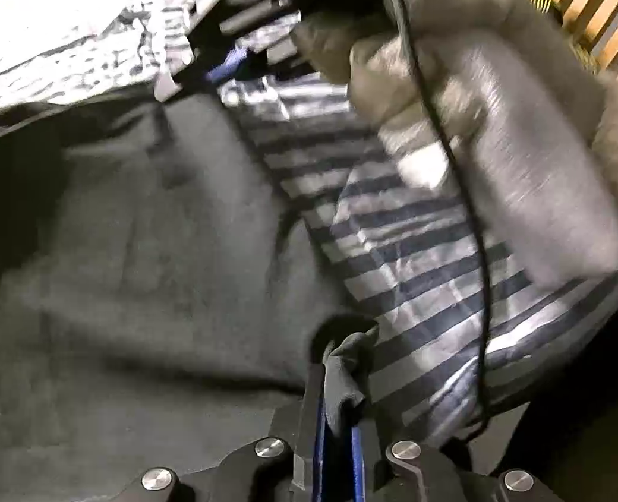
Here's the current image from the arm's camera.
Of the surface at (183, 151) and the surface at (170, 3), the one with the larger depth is the surface at (170, 3).
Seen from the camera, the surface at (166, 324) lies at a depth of 15.6 cm.
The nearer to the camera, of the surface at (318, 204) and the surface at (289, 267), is the surface at (289, 267).
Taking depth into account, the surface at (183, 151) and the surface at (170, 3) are 25.6 cm apart.
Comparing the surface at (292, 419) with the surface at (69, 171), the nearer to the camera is the surface at (292, 419).
